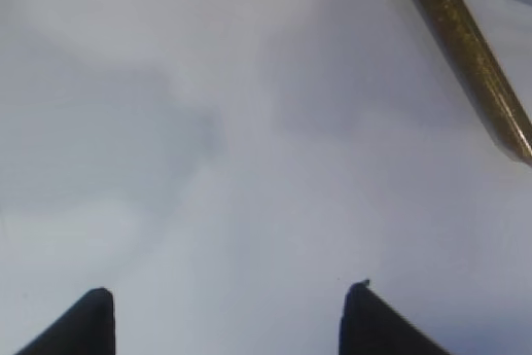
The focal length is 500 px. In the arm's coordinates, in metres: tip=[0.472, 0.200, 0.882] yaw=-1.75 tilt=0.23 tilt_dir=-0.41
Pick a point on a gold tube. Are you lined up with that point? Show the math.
Gold tube: pixel (456, 28)
Going straight down, the gripper lands at: (212, 221)
Gap right in the image ≈ 0.103 m
Gap up in the image ≈ 0.087 m
Image right, in the arm's axes = (cos(yaw), sin(yaw)) = (cos(-1.75), sin(-1.75)) = (-0.178, -0.984)
Image up, in the arm's axes = (-sin(yaw), cos(yaw)) = (0.984, -0.178)
Move = gap right × image right + gap up × image up = 0.103 × (-0.178, -0.984) + 0.087 × (0.984, -0.178) = (0.067, -0.117) m
New position = tip + move = (0.472, 0.200) + (0.067, -0.117) = (0.539, 0.083) m
Distance to move = √(0.067² + (-0.117)²) = 0.135 m
Lined up (within 0.02 m)? 0.135 ≥ 0.02, so no
